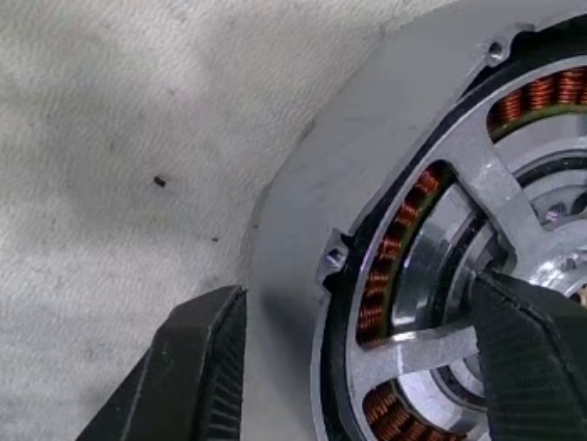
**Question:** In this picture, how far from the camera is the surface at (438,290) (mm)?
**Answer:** About 112 mm

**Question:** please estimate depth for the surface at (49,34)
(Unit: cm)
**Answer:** About 9.5 cm

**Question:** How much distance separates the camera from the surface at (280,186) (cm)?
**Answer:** About 11.3 cm

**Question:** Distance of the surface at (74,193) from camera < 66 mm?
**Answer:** No

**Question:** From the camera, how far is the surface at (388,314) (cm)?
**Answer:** About 10.9 cm

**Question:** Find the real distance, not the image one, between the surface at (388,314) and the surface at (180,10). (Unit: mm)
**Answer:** About 58 mm

